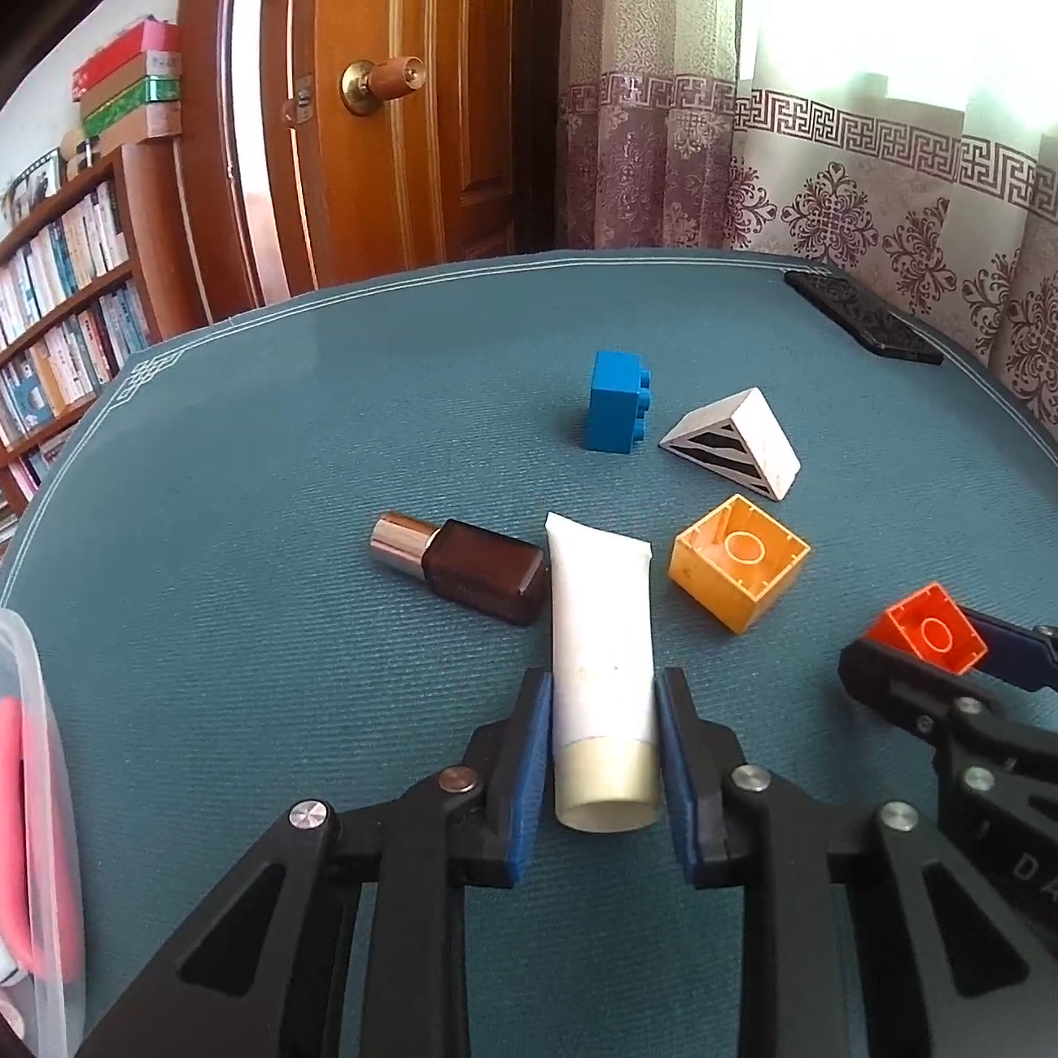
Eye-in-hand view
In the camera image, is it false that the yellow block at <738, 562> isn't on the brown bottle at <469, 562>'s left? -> no
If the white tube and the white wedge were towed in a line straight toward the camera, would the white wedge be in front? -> no
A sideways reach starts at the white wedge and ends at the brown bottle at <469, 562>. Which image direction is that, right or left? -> left
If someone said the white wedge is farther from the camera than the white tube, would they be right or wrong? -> right
